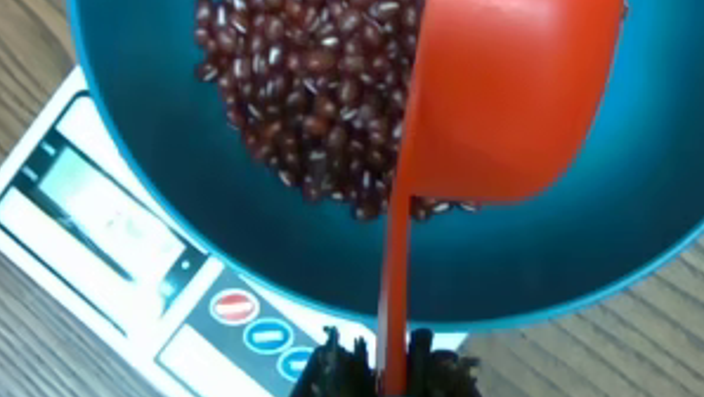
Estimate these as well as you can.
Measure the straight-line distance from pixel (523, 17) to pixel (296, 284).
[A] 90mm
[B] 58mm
A
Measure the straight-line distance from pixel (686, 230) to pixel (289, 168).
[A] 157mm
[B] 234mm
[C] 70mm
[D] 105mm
D
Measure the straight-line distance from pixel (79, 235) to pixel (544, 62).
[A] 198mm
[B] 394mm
A
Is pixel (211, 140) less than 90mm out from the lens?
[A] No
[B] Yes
A
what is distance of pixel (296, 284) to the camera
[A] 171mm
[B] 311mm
A
